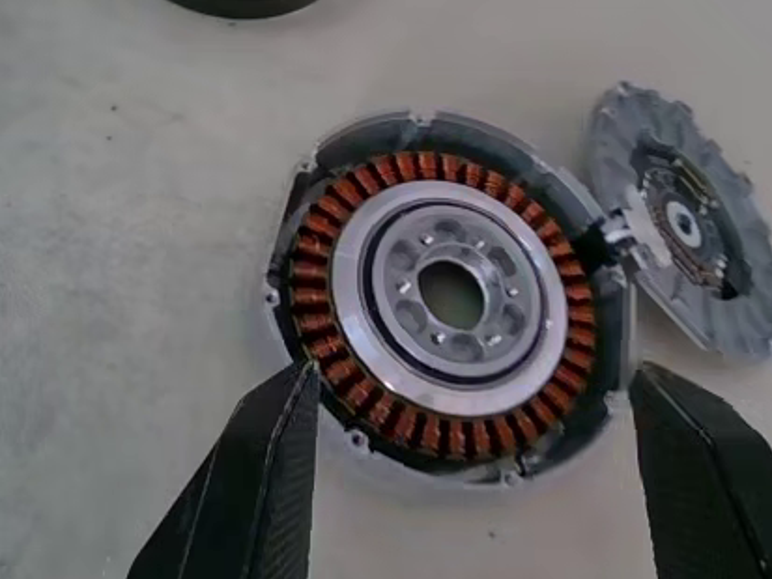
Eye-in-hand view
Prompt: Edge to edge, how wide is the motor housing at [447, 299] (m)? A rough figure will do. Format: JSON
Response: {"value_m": 0.09}

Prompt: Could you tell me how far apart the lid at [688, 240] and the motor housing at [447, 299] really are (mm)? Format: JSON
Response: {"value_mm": 83}

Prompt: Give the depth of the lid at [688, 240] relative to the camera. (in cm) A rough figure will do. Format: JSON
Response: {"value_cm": 22}

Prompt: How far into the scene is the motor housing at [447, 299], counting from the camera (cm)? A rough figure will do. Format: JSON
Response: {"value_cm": 18}

